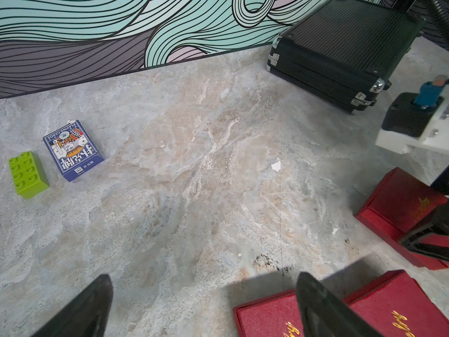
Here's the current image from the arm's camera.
The sideways and vertical offset from the gripper's axis to the red jewelry box @ [393, 304] is 18.4 centimetres to the right and 10.1 centimetres down.
The horizontal offset in the image from the tool tip to the green brick is 26.8 centimetres to the left.
Along the tool axis, the green brick sits beyond the tool tip by 19.5 centimetres.
The forward offset of the red jewelry box @ [393, 304] from the gripper's fingertips along the tool axis is 4.6 centimetres.
